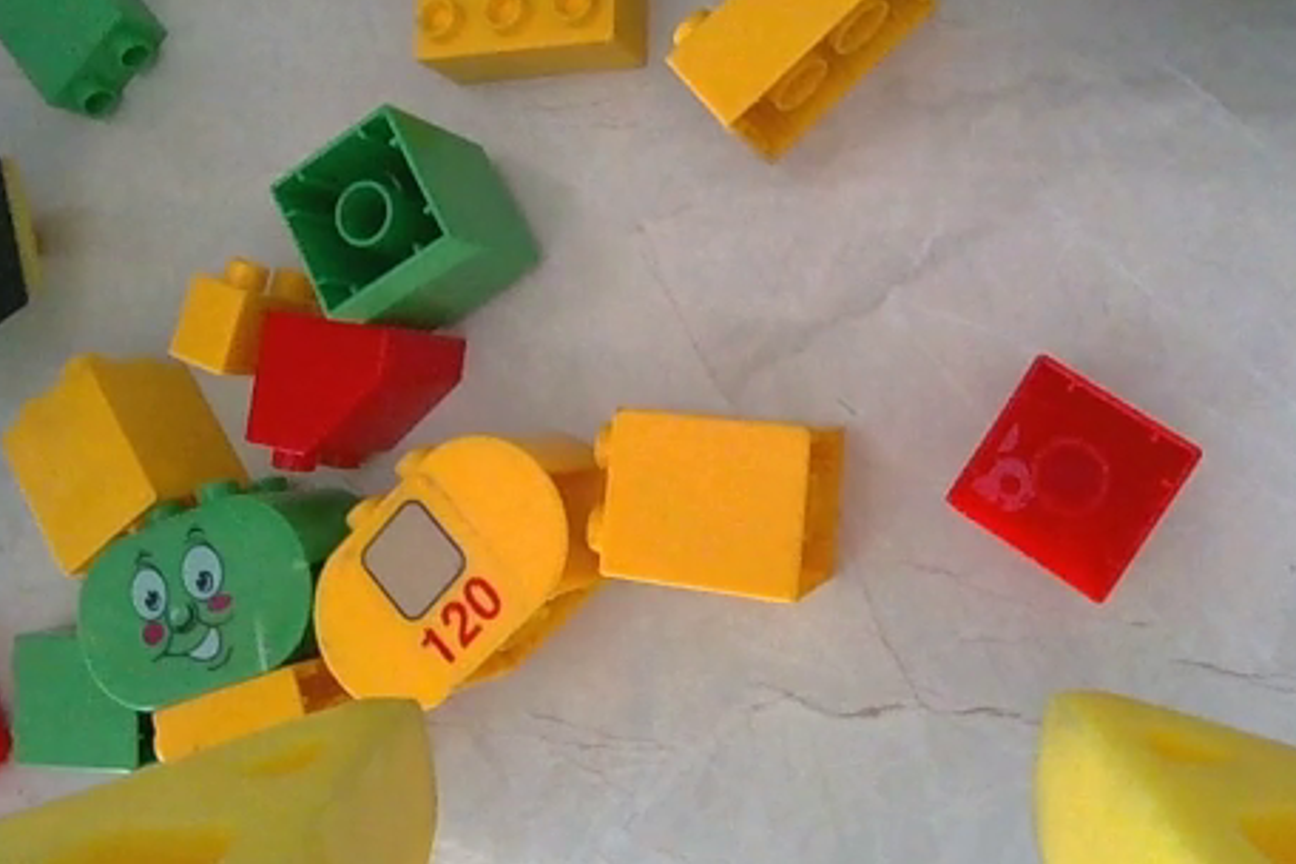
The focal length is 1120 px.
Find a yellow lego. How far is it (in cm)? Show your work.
Position in the image: (717, 501)
Opposite edges: (708, 589), (724, 420)
Size in the image = √((724 − 708)² + (589 − 420)²) = 170 px
True size ≈ 3.1 cm
Distance = focal length × true size / size in the image = 1120 × 3.1 / 170 = 20.4 cm
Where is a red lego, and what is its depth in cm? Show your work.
Position in the image: (1072, 473)
Opposite edges: (994, 424), (1153, 529)
Size in the image = √((1153 − 994)² + (529 − 424)²) = 191 px
True size ≈ 3.1 cm
Distance = focal length × true size / size in the image = 1120 × 3.1 / 191 = 18.2 cm
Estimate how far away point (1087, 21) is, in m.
0.219
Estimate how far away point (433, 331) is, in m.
0.258
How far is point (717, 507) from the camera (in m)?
0.203
